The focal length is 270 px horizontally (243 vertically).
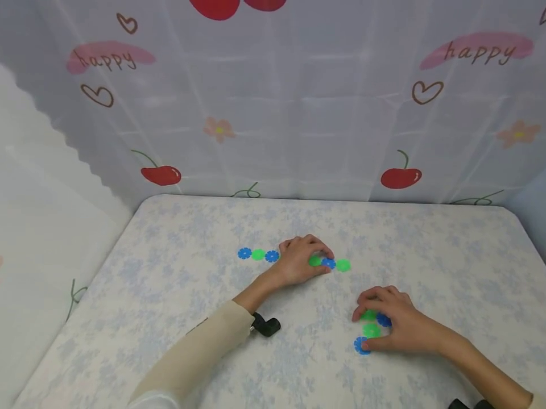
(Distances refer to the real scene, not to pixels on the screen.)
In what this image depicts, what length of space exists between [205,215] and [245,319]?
36.1 cm

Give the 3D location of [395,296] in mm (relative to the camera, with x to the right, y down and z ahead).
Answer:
(229, 192, 488)

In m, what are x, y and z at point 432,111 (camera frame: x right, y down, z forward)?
(0.305, -0.198, 0.494)

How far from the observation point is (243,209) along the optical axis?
74.4cm

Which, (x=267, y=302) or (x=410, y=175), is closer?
(x=267, y=302)

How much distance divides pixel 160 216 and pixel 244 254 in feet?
0.910

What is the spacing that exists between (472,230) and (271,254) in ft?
1.608

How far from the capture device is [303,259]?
1.788 feet

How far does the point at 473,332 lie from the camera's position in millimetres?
473

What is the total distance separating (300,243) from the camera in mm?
581

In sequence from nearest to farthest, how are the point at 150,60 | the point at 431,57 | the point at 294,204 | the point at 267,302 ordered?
1. the point at 431,57
2. the point at 150,60
3. the point at 267,302
4. the point at 294,204

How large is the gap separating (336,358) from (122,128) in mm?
676

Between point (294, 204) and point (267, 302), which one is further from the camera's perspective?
point (294, 204)

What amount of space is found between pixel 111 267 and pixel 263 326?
40.2 cm

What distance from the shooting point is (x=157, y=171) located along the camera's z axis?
73.6cm

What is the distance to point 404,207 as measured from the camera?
27.65 inches

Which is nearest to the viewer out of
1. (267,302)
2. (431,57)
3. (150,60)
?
(431,57)

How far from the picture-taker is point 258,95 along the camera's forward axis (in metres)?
0.518

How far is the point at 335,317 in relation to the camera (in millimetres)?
525

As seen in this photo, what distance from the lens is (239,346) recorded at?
51.1cm

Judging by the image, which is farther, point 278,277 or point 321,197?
point 321,197

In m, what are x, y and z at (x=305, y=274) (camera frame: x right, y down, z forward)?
(0.066, 0.155, 0.537)

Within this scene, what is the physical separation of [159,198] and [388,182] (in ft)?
2.065
